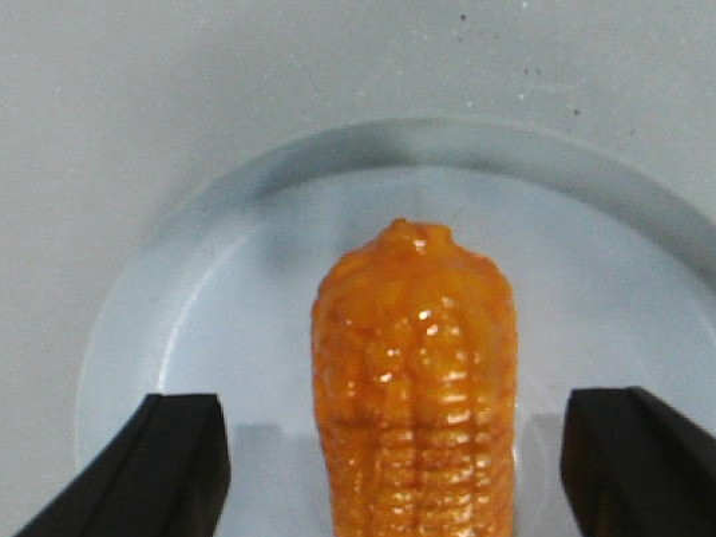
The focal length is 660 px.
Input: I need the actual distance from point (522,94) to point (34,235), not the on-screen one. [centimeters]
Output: 13.5 centimeters.
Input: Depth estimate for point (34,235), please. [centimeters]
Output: 18.5 centimeters.
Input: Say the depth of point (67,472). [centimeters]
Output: 20.2 centimeters.
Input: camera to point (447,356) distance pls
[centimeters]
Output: 12.8 centimeters.
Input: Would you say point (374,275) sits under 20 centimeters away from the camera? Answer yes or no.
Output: Yes.
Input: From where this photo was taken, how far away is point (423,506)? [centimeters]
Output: 13.6 centimeters.
